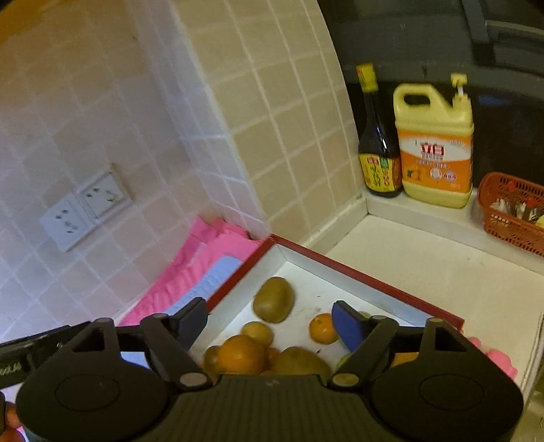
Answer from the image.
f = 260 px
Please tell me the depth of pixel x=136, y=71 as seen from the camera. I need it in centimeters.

38.1 centimeters

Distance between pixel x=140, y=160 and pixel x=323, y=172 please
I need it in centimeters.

34.2 centimeters

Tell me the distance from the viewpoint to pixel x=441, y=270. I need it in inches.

14.5 inches

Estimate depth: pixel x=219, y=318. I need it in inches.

14.8 inches

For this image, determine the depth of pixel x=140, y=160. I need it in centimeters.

43.9 centimeters

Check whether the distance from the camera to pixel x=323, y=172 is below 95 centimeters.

Yes

